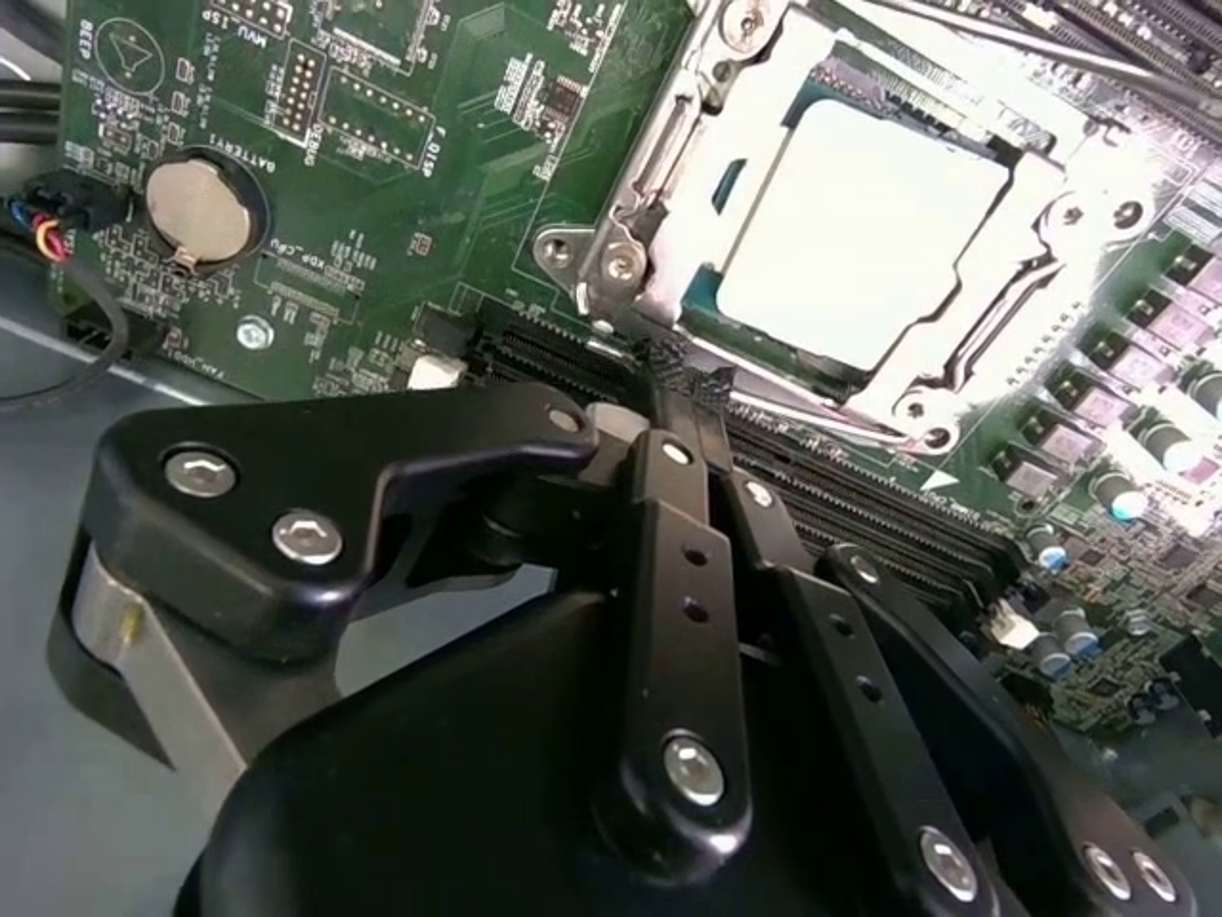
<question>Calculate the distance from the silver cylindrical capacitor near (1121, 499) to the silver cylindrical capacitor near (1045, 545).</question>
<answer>1.9 centimetres</answer>
